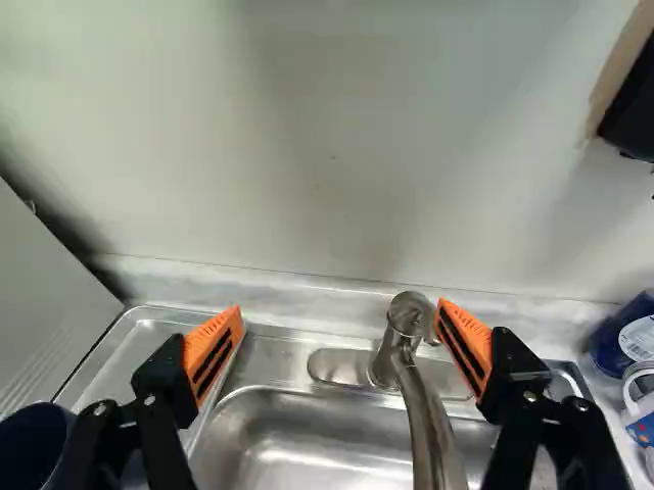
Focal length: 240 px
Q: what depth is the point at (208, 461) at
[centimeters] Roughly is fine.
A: 35 cm or so.
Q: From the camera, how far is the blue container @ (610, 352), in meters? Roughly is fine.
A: I'd estimate 0.35 m.
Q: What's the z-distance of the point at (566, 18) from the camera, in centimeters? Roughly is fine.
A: The depth is 17 cm.
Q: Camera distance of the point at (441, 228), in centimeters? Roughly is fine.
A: Approximately 32 cm.
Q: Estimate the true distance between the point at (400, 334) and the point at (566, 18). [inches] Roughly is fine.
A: Roughly 12 in in a straight line.
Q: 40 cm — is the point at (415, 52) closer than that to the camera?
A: Yes.
